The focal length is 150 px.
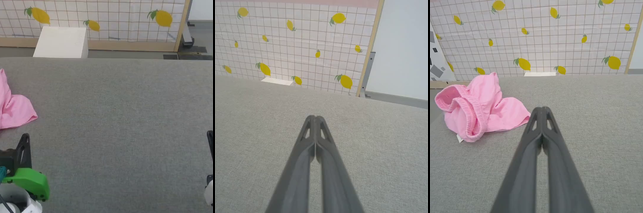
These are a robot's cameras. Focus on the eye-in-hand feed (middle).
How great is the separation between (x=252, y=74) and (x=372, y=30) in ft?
2.877

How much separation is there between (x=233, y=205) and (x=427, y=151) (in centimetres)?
36.4

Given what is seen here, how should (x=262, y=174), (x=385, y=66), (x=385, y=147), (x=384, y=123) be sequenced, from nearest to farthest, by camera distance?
(x=262, y=174) < (x=385, y=147) < (x=384, y=123) < (x=385, y=66)

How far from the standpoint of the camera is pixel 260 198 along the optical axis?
20.8 cm

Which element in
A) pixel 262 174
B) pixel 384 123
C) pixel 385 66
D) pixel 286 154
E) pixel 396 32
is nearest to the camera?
pixel 262 174

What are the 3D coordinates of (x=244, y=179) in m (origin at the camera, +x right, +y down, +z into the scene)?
(-0.123, 0.118, 0.225)

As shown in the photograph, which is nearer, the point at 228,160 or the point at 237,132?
the point at 228,160

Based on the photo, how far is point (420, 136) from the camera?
1.138 feet

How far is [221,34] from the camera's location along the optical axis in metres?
0.968

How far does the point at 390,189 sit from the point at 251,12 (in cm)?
108.4

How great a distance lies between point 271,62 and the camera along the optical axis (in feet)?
3.317

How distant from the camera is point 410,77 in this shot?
107.8 centimetres

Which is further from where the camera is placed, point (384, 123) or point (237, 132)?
point (384, 123)

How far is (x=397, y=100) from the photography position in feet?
3.849

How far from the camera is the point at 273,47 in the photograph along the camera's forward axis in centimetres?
94.8

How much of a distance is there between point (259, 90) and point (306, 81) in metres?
0.604

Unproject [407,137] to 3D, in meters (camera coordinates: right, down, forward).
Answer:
(0.192, 0.069, 0.341)

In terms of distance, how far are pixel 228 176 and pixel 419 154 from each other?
0.352 m

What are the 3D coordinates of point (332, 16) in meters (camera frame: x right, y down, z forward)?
(0.063, -0.491, 0.796)

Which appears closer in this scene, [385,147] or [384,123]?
[385,147]

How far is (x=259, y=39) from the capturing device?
93.8 centimetres

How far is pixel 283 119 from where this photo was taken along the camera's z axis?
344 mm

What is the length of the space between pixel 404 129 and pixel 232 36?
3.763 ft
